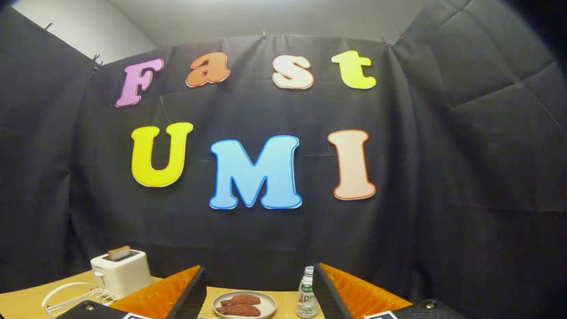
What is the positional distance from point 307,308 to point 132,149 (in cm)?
97.8

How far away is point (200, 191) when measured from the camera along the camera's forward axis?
0.803 metres

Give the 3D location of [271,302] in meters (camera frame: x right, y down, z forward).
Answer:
(-0.027, 0.498, 0.553)

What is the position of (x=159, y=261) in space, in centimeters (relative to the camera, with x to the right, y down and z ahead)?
(-49.6, 46.8, 71.3)

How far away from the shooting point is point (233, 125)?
0.883 meters

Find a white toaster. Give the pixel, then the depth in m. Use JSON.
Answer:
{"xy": [120, 272], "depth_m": 0.457}

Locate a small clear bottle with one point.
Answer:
[307,294]

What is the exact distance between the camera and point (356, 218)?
0.788 m

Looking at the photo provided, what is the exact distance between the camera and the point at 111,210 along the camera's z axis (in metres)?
0.760

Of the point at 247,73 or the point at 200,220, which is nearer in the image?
the point at 200,220

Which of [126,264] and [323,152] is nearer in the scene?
[126,264]

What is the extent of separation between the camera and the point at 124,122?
87.3 centimetres

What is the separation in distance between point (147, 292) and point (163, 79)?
1.150 metres

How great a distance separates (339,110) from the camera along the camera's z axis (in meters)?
0.903

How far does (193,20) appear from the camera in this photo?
175.7 cm

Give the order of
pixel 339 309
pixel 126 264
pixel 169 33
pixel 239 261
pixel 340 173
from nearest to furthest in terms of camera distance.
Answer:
pixel 339 309 → pixel 126 264 → pixel 239 261 → pixel 340 173 → pixel 169 33

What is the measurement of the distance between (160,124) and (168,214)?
451 millimetres

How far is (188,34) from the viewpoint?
1855 mm

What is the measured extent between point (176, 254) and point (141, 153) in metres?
0.516

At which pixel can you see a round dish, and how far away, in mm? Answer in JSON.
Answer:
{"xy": [245, 307], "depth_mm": 509}
